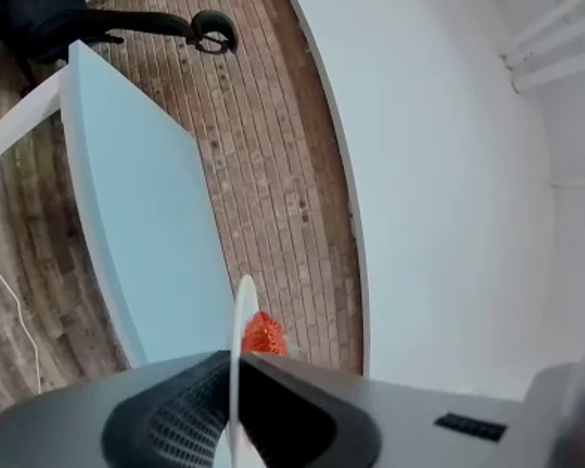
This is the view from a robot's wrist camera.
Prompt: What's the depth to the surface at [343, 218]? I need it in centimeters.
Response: ~116.6 cm

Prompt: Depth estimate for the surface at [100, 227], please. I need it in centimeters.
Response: ~26.9 cm

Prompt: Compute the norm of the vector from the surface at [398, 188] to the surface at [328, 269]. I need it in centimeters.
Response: ~51.8 cm

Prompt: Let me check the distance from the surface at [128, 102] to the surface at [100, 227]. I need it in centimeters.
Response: ~34.7 cm

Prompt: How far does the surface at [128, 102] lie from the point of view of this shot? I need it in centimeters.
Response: ~40.0 cm

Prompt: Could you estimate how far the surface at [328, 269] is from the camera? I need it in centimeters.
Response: ~119.1 cm

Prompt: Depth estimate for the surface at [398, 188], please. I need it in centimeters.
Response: ~104.8 cm

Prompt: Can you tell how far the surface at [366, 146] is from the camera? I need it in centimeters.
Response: ~100.3 cm

